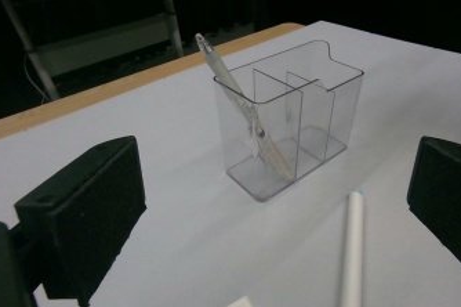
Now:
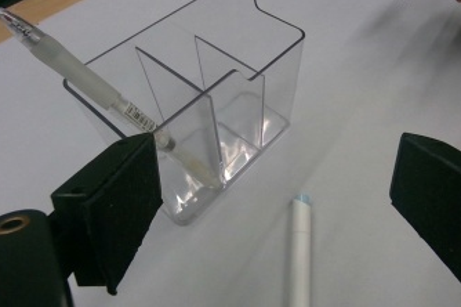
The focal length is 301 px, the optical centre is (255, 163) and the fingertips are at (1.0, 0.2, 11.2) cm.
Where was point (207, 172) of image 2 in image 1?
[285, 164]
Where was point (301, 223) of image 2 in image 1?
[356, 206]
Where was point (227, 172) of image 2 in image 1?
[297, 171]
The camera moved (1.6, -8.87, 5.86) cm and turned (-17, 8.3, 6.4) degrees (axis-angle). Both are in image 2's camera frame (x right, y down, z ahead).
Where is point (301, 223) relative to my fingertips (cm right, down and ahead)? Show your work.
Match in image 1: (356, 206)
Lens distortion: small
With the camera's turn undone = (356, 206) rotated by (17, -8.3, -6.4) degrees = (309, 107)
Parallax in y = 107 - 223 = -116 px
Pixels from centre = 107 - 163 = -56 px
Depth = (focal length × move down - pixels from centre × move ahead) / parallax = (301 × (-8.87) - (-56) × 5.86) / (-116) = (-2669.87 - (-328.16)) / (-116) = -2341.71 / (-116) = 20.2 cm
Right of the camera = (x - centre x) × depth / focal length = (301 - 255) × 20.2 / 301 = 3.1 cm
Down from the camera = (y - centre y) × depth / focal length = (223 - 163) × 20.2 / 301 = 4.0 cm
Offset = (right, down, depth) - fingertips = (3.1, 4.0, 20.2) - (1.0, 0.2, 11.2) = (2.1, 3.8, 9.0) cm
Between the fingers? no
